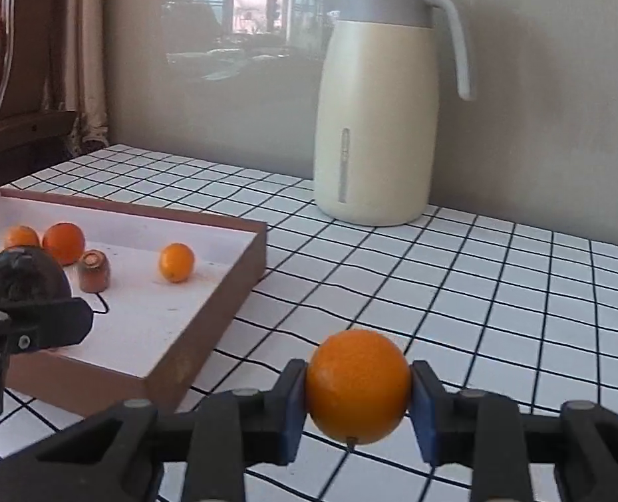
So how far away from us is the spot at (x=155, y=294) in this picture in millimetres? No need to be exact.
About 392 millimetres
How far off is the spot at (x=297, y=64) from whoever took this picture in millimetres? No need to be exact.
About 652 millimetres
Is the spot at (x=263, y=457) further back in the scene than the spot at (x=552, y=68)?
Nope
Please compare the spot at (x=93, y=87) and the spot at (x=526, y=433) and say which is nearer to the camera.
The spot at (x=526, y=433)
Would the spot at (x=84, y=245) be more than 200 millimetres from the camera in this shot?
Yep
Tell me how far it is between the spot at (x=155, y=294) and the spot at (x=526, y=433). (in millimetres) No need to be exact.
About 354 millimetres
